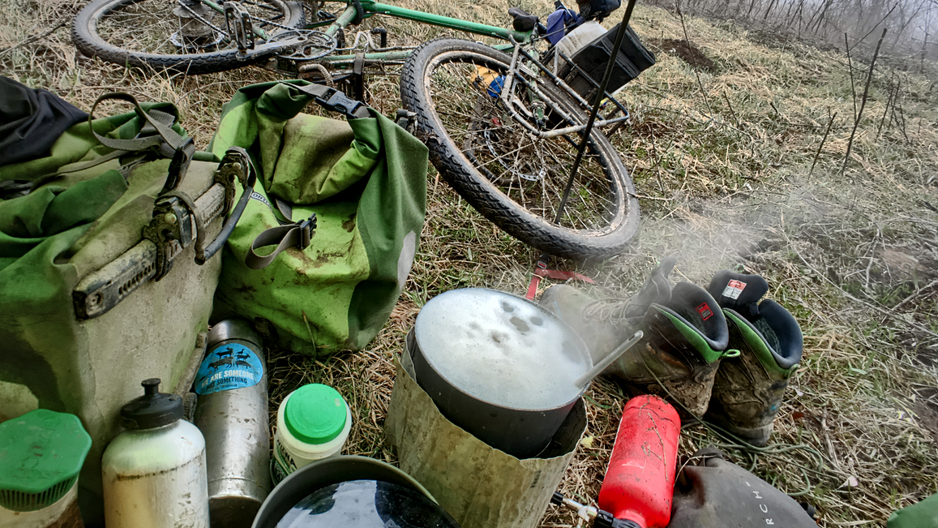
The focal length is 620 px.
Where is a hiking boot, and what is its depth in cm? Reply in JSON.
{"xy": [661, 341], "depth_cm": 88.2}
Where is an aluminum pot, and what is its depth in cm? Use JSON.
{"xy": [498, 367], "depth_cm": 62.6}
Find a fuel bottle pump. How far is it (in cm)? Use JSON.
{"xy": [635, 479], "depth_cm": 73.5}
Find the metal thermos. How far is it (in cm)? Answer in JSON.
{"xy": [234, 431], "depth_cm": 62.7}
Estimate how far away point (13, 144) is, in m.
0.600
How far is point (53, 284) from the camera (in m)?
0.457
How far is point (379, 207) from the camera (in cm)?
77.8
